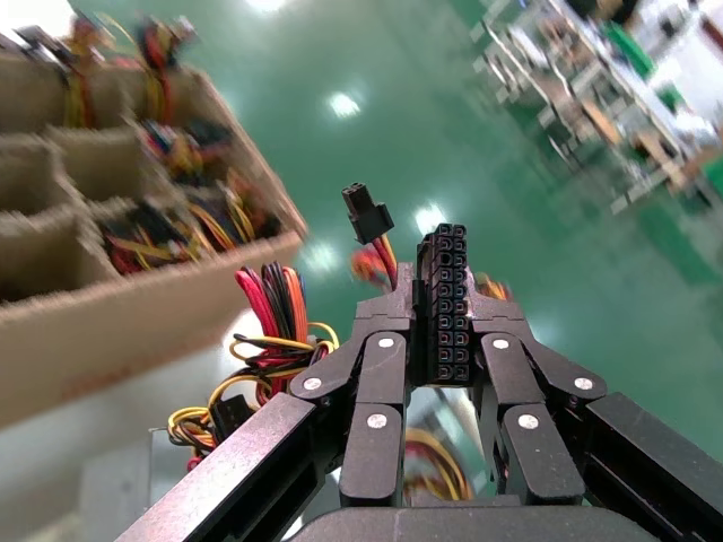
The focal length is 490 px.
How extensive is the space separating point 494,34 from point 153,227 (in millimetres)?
4576

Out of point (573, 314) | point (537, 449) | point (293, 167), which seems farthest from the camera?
point (573, 314)

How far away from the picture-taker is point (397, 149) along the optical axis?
112.27 inches

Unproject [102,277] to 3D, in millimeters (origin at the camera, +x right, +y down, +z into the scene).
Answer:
(-227, 6, 450)

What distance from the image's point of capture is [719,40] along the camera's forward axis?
17.173 ft

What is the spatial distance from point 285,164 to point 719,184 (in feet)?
14.83

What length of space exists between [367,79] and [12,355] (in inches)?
117.19

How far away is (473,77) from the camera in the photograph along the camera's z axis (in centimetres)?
400.6

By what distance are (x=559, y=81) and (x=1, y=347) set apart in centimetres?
421.3

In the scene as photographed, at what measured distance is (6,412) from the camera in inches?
21.02

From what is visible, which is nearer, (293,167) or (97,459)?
(97,459)

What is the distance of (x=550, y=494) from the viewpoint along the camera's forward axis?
7.1 centimetres

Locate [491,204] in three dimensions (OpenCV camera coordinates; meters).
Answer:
(0.826, -0.417, 3.059)

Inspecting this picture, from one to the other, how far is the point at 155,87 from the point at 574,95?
3945 mm

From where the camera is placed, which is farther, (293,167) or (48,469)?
(293,167)

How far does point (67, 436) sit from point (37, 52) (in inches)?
16.52

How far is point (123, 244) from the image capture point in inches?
18.42

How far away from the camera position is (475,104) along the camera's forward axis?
12.242 ft

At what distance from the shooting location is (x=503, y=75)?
4.06 metres

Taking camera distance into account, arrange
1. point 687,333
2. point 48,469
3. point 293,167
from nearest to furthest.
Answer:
1. point 48,469
2. point 293,167
3. point 687,333

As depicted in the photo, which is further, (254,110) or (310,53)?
(310,53)

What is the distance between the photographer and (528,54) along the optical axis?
3.82 metres

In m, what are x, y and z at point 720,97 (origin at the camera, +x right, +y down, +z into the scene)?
(4.122, -1.998, 5.330)
